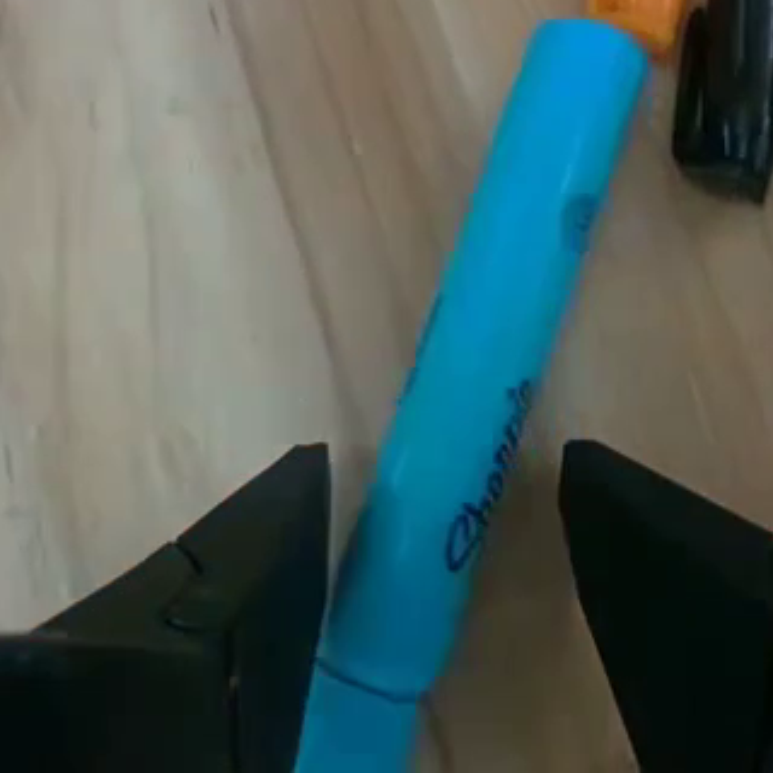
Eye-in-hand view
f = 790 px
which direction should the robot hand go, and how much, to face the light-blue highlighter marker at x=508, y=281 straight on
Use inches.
Adjust 0 inches right and 1 inch up.
